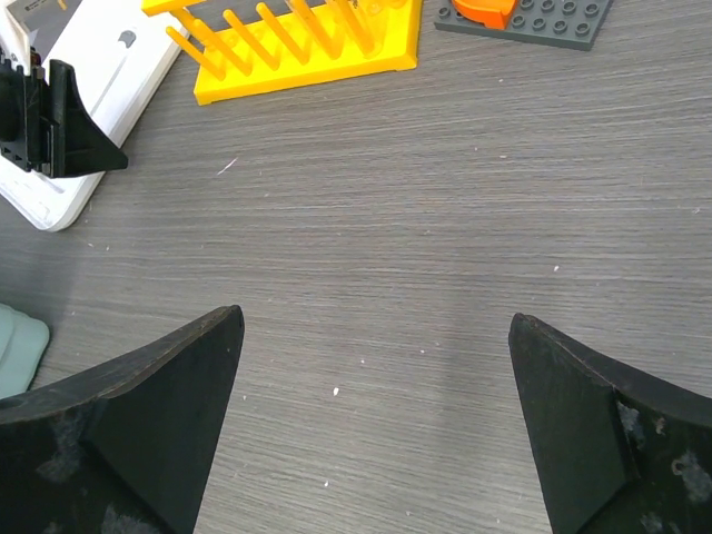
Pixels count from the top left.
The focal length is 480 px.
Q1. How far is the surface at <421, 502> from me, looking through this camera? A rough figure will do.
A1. Depth: 30 centimetres.

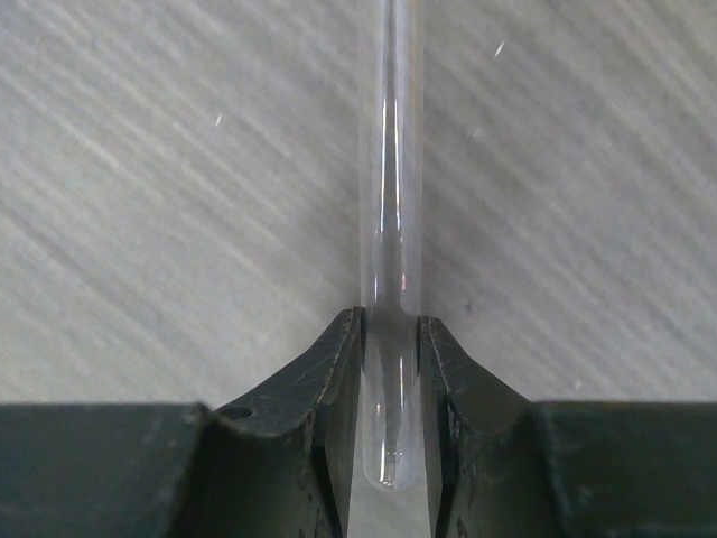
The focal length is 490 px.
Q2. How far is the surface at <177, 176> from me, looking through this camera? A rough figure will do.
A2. Depth: 15 centimetres.

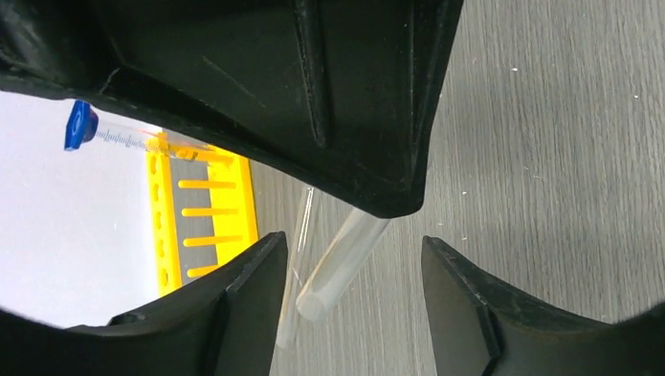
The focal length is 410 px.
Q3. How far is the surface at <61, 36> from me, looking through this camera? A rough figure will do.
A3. Depth: 6 centimetres.

